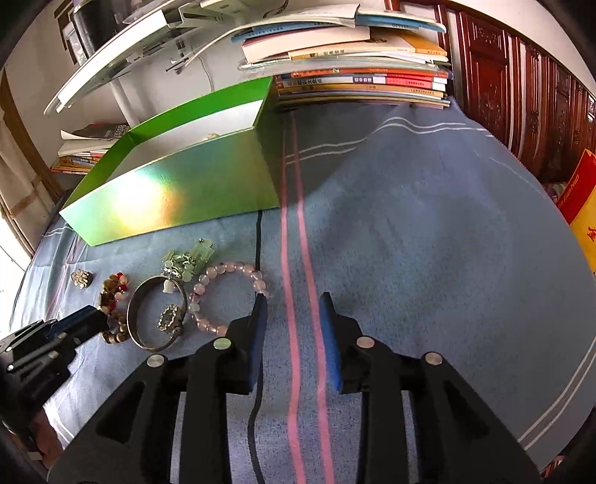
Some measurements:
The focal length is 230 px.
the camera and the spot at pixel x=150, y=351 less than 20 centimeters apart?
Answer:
Yes.
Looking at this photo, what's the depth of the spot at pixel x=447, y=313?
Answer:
Around 11 centimeters.
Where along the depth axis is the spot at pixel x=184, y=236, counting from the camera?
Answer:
Looks like 19 centimeters.
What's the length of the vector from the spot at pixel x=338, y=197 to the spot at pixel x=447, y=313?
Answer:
Best guess: 11 centimeters.
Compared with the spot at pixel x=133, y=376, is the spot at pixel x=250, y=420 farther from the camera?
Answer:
Yes.
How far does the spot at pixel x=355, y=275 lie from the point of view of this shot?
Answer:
Close to 14 centimeters.
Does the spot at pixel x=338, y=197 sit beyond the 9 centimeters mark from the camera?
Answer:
Yes.
